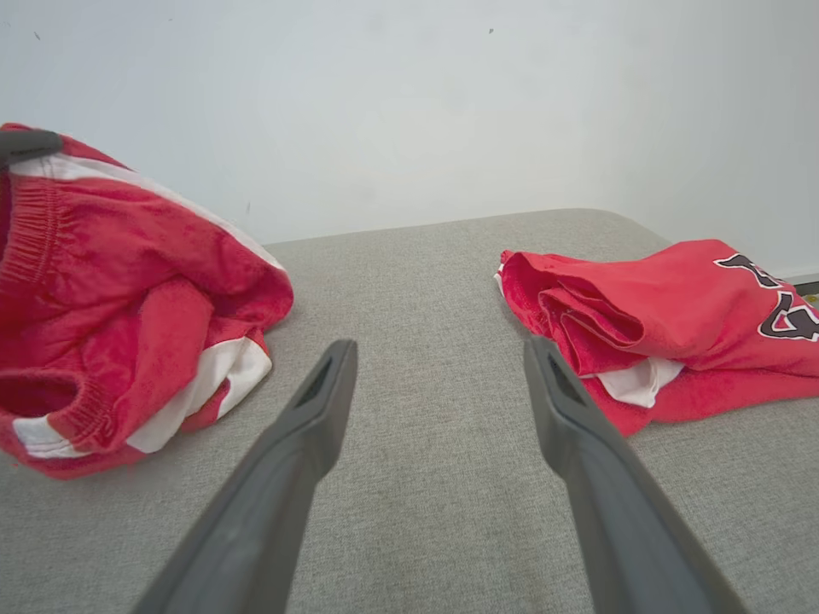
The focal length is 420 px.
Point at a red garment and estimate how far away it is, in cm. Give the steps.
Location: (103, 352)
Edge pixels: (28, 465), (176, 194)
Apparent size = √((176 - 28)² + (465 - 194)²) = 309 px
Real size ≈ 15.0 cm
Distance = focal length · real size / apparent size = 420 · 15.0 / 309 = 20.4 cm
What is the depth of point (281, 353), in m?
0.28
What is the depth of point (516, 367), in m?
0.26
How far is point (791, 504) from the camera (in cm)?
19.4
